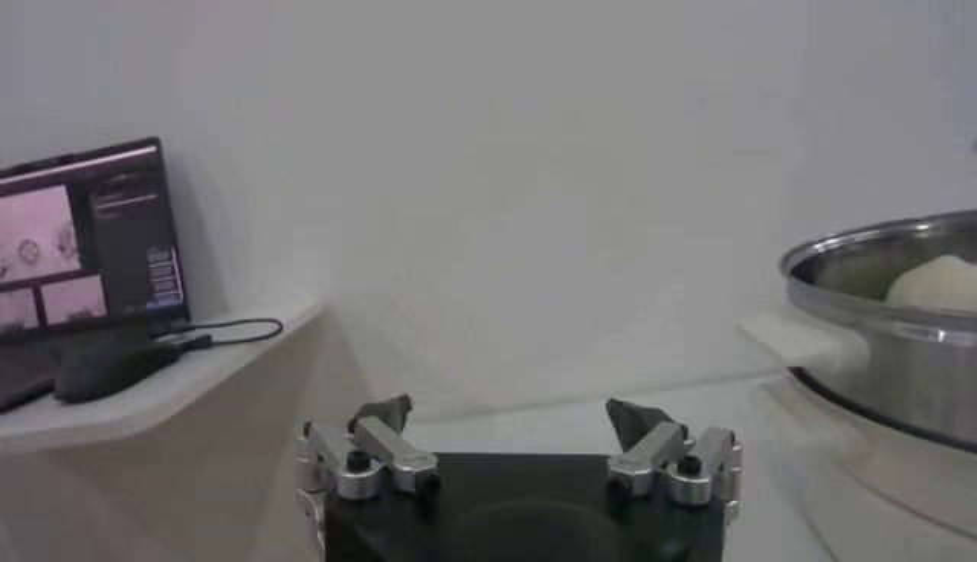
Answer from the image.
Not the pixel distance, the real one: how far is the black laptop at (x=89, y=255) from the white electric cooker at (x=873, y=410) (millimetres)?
861 mm

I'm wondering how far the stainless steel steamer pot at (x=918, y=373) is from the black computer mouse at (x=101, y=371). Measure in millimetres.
590 mm

